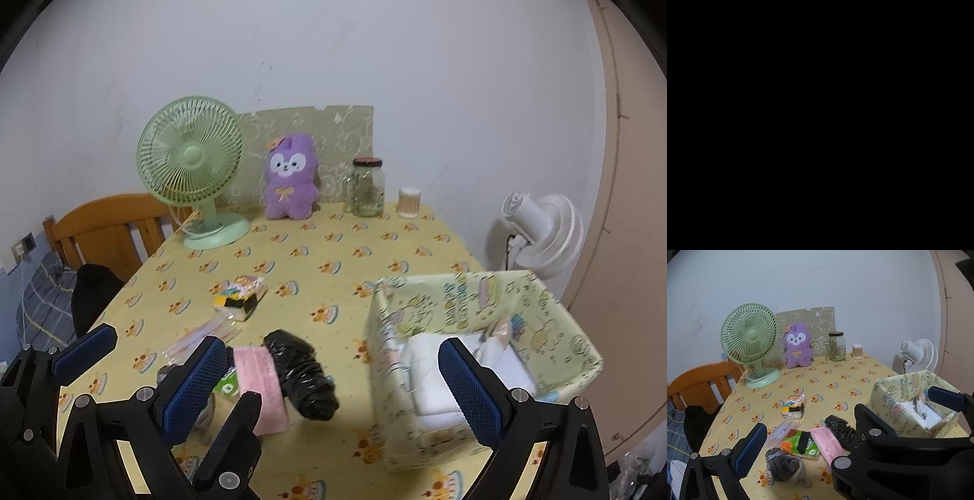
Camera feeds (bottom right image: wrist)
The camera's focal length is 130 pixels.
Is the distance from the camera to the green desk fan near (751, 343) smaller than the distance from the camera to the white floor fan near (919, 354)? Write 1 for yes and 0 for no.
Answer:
1
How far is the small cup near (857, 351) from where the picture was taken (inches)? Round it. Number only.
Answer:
25
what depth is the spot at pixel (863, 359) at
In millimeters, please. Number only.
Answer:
645
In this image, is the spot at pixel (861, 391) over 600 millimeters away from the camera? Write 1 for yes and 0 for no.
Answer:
0
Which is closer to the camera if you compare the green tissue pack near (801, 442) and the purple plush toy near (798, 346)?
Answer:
green tissue pack
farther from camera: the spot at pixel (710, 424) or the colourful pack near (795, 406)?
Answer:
spot at pixel (710, 424)
